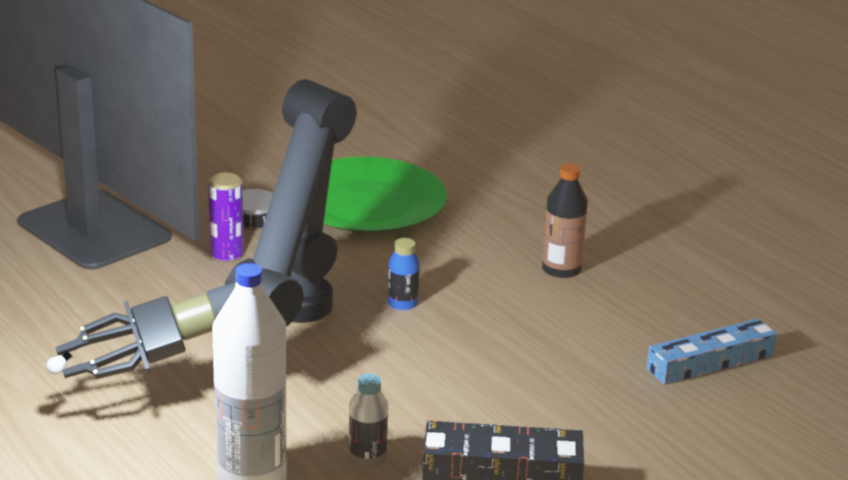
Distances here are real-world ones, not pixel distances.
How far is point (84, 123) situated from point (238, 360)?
2.366 feet

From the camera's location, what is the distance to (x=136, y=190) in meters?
2.576

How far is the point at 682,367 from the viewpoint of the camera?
2387mm

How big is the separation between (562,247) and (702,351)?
320 millimetres

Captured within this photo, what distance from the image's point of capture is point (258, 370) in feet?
6.654

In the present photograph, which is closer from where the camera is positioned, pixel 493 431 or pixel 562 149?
pixel 493 431

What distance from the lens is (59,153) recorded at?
106.99 inches

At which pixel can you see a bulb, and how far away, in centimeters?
[58, 363], 219.6 centimeters

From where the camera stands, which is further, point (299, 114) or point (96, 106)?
point (96, 106)

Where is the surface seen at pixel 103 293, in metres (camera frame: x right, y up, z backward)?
(-0.484, -0.081, -2.551)

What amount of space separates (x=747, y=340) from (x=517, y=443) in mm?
466

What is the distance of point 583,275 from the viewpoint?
2.651 metres

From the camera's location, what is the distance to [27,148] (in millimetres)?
2973

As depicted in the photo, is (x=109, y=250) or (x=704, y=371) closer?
(x=704, y=371)

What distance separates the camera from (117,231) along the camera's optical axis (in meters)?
2.700

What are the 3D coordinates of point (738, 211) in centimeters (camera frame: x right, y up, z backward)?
(53.3, 4.8, -286.0)

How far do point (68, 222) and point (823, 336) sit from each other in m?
1.196

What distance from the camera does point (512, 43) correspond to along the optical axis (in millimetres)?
3480
